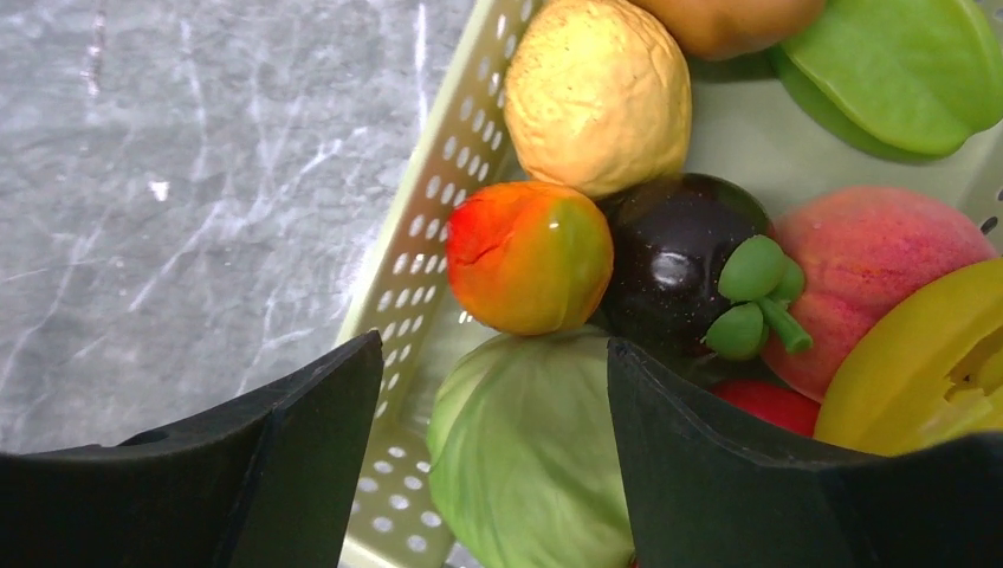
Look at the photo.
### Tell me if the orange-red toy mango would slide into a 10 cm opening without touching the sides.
Yes

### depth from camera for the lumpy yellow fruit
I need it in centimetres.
16.6 cm.

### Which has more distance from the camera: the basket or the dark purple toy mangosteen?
the basket

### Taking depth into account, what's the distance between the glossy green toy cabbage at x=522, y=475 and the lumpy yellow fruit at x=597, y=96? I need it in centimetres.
Just about 12.3 cm.

